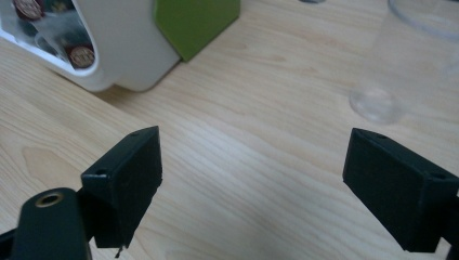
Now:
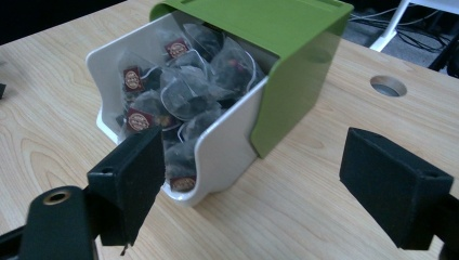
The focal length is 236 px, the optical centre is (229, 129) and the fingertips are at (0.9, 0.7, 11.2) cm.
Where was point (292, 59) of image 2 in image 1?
out of view
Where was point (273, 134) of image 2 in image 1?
[194, 37]
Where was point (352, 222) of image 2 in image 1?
[270, 98]
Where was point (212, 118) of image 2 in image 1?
out of view
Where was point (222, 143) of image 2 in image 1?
[113, 8]
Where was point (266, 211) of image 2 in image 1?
[189, 101]
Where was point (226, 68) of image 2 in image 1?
out of view
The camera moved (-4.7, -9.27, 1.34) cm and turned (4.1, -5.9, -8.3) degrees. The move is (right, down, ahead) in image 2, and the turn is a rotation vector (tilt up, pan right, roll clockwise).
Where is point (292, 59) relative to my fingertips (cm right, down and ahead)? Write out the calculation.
Same point in image 1: out of view, so can't triangulate
Estimated depth ≈ 17.2 cm
Right of the camera = (x − centre x) × depth / focal length = (292 − 229) × 17.2 / 236 = 4.6 cm
Down from the camera = (y − centre y) × depth / focal length = (59 − 129) × 17.2 / 236 = -5.1 cm
From the fingertips = (right, down, depth) − fingertips = (4.6, -5.1, 17.2) − (0.9, 0.7, 11.2) = (3.7, -5.8, 6.0) cm
Would the fingertips close on that exact spot? no
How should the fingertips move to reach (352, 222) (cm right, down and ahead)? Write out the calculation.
Same point in image 1: (270, 98)
Lens distortion: small
Without the rotation = (270, 98) rotated by (-4.1, 5.9, 8.3) degrees = (298, 123)
Shift in y = 123 − 222 = -99 px
Pixels from centre = 123 − 129 = -6 px
Depth = (focal length × move down − pixels from centre × move ahead) / shift = (236 × (-9.27) − (-6) × 1.34) / (-99) = (-2187.72 − (-8.04)) / (-99) = -2179.68 / (-99) = 22.0 cm
Right of the camera = (x − centre x) × depth / focal length = (352 − 229) × 22.0 / 236 = 11.5 cm
Down from the camera = (y − centre y) × depth / focal length = (222 − 129) × 22.0 / 236 = 8.7 cm
From the fingertips = (right, down, depth) − fingertips = (11.5, 8.7, 22.0) − (0.9, 0.7, 11.2) = (10.6, 8.0, 10.8) cm
Would the fingertips close on that exact spot? no
